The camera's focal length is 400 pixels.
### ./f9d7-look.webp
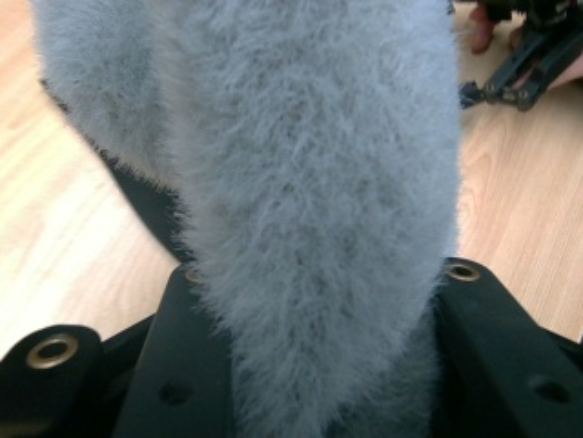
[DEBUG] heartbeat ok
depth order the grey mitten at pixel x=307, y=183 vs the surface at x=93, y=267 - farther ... surface at x=93, y=267
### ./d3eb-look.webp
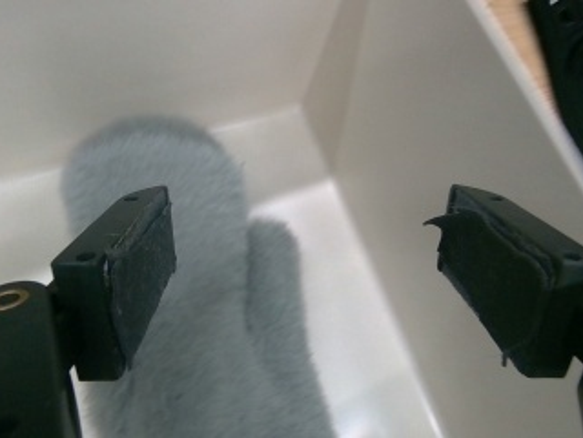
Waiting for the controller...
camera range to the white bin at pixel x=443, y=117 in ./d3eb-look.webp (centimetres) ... 16.2
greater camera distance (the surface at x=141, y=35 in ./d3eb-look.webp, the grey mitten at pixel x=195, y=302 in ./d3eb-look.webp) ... grey mitten at pixel x=195, y=302 in ./d3eb-look.webp
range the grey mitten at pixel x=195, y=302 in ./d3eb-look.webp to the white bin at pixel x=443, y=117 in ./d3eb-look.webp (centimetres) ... 15.0
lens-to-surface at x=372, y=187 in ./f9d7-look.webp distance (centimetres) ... 6.1
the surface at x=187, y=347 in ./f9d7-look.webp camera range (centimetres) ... 6.1
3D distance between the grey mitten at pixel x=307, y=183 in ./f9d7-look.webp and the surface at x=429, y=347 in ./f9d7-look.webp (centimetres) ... 3.8
